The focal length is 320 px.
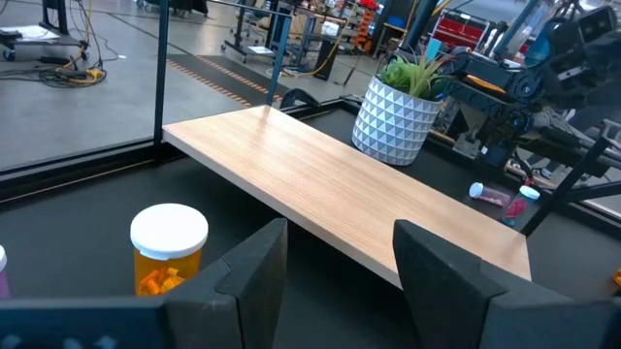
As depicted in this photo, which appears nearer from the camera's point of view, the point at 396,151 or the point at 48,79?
the point at 396,151

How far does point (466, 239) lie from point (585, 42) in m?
0.359

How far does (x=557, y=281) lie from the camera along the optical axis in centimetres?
43.6

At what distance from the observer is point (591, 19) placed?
432 millimetres

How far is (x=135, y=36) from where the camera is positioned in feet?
9.068

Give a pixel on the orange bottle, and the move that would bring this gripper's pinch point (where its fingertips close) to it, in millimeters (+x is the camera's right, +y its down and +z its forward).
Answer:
[167,249], offset (-94, 22, 69)

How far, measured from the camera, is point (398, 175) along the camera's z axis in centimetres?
40.9

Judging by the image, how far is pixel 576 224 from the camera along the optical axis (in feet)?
1.993

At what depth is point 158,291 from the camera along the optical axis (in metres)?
0.194

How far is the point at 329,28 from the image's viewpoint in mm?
2578

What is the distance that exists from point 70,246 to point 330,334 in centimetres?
23.3

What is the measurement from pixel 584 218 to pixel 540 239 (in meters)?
0.195

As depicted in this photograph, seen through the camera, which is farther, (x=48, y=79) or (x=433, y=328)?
(x=48, y=79)

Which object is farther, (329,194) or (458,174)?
(458,174)

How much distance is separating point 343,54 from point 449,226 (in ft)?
10.099

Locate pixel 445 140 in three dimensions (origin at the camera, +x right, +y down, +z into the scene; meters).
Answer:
(0.318, -0.091, 0.751)

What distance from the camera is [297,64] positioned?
2598 millimetres

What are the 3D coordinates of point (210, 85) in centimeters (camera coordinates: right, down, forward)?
(-73.7, -65.8, 223.7)
